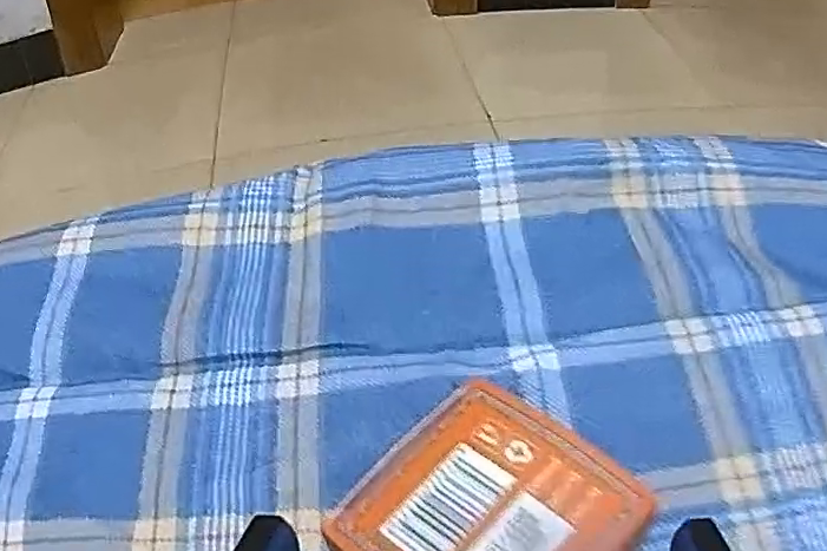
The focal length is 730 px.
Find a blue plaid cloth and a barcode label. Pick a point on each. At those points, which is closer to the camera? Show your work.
Blue plaid cloth: pixel (812, 342), depth ≈ 20.9 cm
Barcode label: pixel (452, 502), depth ≈ 12.1 cm
Depths: 12.1 < 20.9
Closer: barcode label
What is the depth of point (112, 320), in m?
0.206
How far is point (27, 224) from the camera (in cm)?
107.7
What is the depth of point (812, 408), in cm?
19.5
